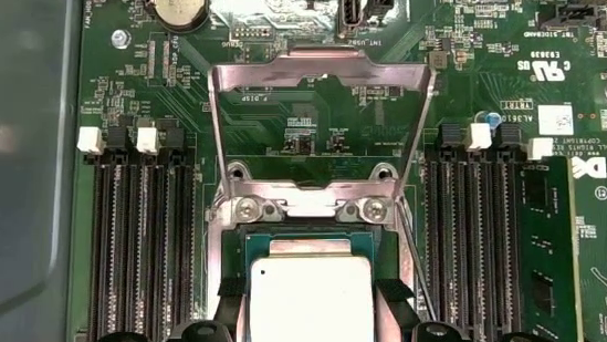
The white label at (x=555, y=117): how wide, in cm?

1.3 cm.

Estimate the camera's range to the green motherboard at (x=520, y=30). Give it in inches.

6.7 in.

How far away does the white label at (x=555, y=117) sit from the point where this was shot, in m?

0.167 m.

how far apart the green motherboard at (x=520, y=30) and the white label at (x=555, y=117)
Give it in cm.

3.6 cm.

